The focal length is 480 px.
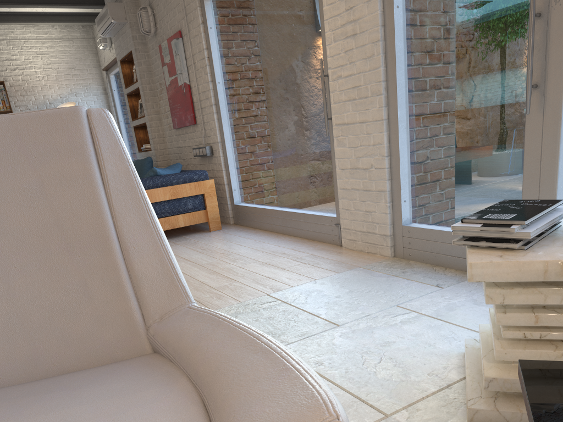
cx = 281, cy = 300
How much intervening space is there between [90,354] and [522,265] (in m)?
1.09

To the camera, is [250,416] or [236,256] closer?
[250,416]

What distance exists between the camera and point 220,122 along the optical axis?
5023mm

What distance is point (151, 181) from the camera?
4.68 meters

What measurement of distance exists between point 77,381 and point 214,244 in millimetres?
3458

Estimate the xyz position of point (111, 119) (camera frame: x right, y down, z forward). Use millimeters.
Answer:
(-422, -449, 1189)

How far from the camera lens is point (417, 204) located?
3056 millimetres

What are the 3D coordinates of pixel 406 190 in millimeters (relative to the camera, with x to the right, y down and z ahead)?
(801, -704, 3083)

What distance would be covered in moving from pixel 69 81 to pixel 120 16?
2.73 metres

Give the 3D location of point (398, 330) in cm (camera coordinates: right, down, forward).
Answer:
(52, 13, 212)

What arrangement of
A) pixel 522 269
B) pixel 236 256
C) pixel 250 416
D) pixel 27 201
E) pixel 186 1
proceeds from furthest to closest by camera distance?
pixel 186 1, pixel 236 256, pixel 522 269, pixel 27 201, pixel 250 416

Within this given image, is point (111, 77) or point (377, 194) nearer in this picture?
point (377, 194)

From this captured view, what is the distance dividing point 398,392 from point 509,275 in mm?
580

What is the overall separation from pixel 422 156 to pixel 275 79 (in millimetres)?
1760

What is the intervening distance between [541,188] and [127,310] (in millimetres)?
2038

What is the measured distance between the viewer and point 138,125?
22.3 feet

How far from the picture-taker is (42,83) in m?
7.99

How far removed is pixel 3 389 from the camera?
1073 millimetres

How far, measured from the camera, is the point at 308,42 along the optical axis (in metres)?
3.55

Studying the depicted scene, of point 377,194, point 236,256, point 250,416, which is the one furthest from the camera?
point 236,256

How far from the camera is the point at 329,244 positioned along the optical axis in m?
3.87

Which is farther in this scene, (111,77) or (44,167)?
(111,77)

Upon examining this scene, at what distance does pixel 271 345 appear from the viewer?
0.85 m
